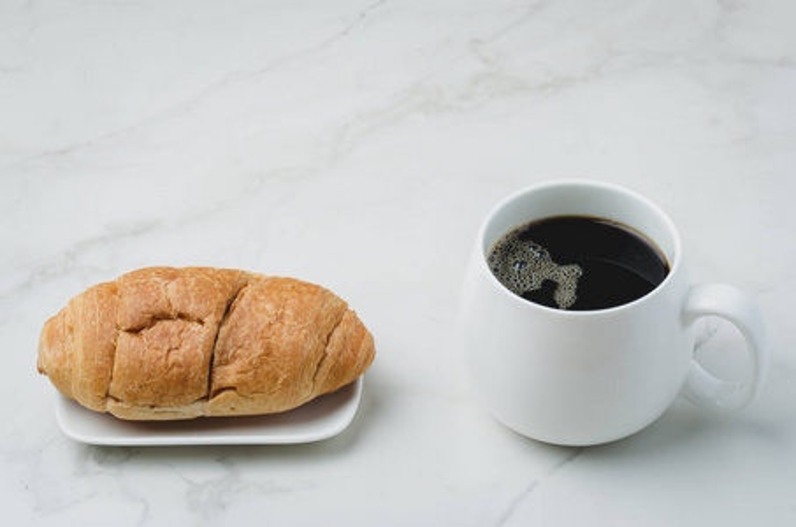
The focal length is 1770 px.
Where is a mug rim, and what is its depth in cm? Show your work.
Location: (584, 185)
Edges: (478, 234), (680, 248)
Span in the image = √((680 - 478)² + (248 - 234)²) = 202 px
True span ≈ 8.1 cm
Distance from the camera = focal length × true span / span in the image = 1770 × 8.1 / 202 = 71.0 cm
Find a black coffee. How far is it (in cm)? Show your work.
Location: (577, 262)
Edges: (489, 259), (668, 267)
Span in the image = √((668 - 489)² + (267 - 259)²) = 179 px
True span ≈ 7.3 cm
Distance from the camera = focal length × true span / span in the image = 1770 × 7.3 / 179 = 72.2 cm
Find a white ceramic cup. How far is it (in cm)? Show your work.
Location: (600, 343)
Edges: (463, 308), (765, 360)
Span in the image = √((765 - 463)² + (360 - 308)²) = 306 px
True span ≈ 12.1 cm
Distance from the camera = focal length × true span / span in the image = 1770 × 12.1 / 306 = 70.0 cm
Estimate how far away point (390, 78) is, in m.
0.948
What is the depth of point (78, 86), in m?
0.957
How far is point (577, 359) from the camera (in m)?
0.687
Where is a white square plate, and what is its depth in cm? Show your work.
Location: (217, 427)
Edges: (65, 431), (354, 413)
Span in the image = √((354 - 65)² + (431 - 413)²) = 290 px
True span ≈ 12.1 cm
Distance from the camera = focal length × true span / span in the image = 1770 × 12.1 / 290 = 73.9 cm
